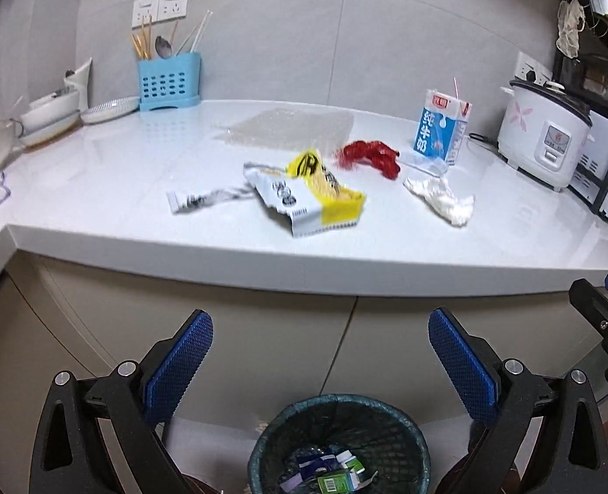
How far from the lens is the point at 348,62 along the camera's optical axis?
524mm

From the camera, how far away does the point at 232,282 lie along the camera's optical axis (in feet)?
0.65

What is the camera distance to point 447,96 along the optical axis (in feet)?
1.00

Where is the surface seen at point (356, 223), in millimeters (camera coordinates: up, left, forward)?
(19, -42, 212)

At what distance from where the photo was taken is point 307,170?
227 mm

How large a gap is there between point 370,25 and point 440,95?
12.91 inches

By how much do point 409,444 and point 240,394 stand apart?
0.31 metres

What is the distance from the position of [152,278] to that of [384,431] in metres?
0.45

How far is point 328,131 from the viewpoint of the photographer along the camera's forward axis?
40.9 centimetres

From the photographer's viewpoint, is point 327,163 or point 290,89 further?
point 290,89

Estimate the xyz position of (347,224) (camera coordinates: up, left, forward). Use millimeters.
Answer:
(17, -34, 207)

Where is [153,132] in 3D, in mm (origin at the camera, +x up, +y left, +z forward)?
(191, 259, 377)

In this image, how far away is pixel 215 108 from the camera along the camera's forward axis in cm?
51.1

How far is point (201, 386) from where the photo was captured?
0.40m

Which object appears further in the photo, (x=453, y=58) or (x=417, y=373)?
(x=453, y=58)

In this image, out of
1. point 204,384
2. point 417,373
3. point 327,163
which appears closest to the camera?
point 327,163

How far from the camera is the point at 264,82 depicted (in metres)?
0.56

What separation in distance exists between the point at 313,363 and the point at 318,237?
20.1 cm

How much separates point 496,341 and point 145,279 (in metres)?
0.45

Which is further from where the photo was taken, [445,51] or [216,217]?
[445,51]

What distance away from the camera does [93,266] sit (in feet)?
0.64

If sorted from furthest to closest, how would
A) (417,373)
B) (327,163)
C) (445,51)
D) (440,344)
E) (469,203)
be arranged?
1. (445,51)
2. (417,373)
3. (327,163)
4. (469,203)
5. (440,344)

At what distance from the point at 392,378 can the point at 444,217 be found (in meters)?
0.26
